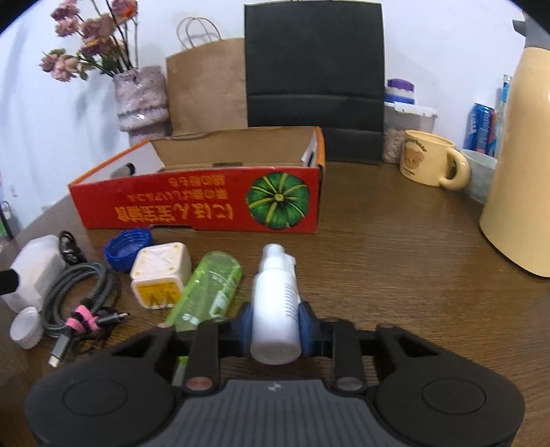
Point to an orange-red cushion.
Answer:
orange-red cushion not visible
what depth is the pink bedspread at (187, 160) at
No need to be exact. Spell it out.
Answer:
not in this picture
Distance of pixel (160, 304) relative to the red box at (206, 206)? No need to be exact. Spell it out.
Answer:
eleven centimetres
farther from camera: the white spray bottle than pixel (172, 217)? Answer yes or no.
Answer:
no
